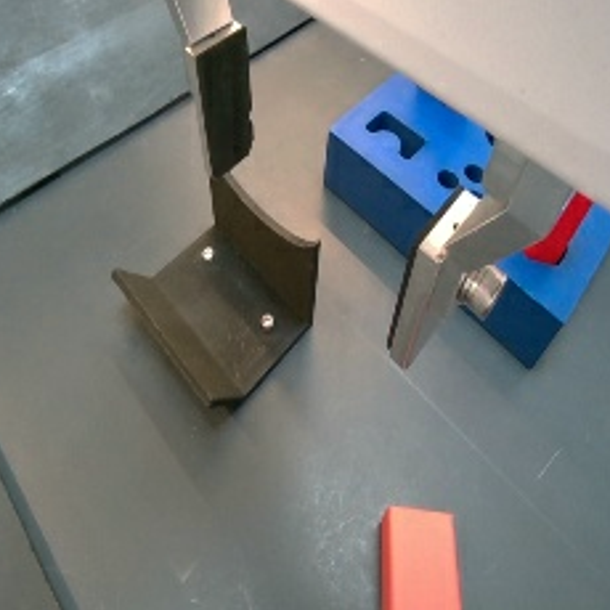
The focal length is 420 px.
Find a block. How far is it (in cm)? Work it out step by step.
Pixel: (420, 568)
Edges: (383, 580), (460, 580)
Span in the image = 460 − 383 = 77 px
Actual span ≈ 4.4 cm
Depth = focal length × actual span / span in the image = 420 × 4.4 / 77 = 24.0 cm
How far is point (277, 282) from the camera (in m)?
0.342
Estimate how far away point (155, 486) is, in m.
0.283
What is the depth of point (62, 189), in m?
0.411
